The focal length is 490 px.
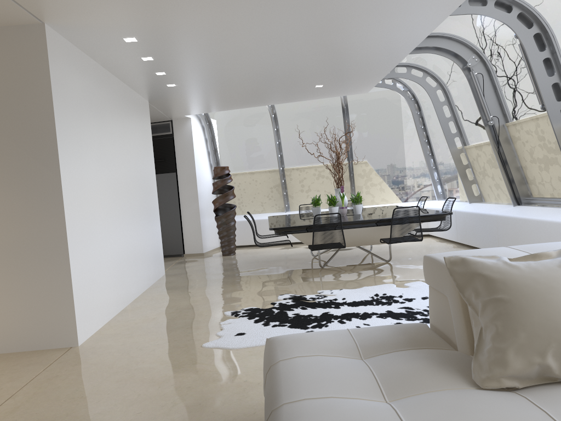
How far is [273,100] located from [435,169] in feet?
12.8

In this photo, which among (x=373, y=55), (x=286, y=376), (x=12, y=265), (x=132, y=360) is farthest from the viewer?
(x=373, y=55)

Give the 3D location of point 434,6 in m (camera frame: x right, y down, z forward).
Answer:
(1.49, -1.98, 4.70)

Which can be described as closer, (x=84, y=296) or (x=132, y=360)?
(x=132, y=360)

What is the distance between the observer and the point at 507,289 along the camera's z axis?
1867 mm

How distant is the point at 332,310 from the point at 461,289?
2.92 meters

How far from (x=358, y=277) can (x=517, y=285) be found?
471cm

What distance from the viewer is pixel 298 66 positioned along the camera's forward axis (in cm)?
660

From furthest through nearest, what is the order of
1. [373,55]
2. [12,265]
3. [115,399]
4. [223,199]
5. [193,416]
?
[223,199] > [373,55] > [12,265] > [115,399] > [193,416]

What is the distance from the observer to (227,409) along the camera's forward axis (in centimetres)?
287

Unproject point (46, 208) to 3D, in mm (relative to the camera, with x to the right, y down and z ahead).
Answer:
(-2098, -17, 4353)

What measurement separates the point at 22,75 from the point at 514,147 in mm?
6239

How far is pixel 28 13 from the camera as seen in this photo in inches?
159

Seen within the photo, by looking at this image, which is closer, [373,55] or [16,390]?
[16,390]

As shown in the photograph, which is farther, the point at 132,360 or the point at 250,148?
the point at 250,148

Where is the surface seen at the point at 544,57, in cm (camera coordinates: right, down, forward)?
(296, -172, 546)

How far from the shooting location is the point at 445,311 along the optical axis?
2.44 m

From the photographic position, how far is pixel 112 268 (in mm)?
5539

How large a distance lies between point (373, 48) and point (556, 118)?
88.6 inches

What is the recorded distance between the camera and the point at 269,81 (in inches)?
289

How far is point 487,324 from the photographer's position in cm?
188

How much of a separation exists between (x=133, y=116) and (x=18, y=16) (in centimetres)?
299

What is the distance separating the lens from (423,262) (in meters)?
2.67
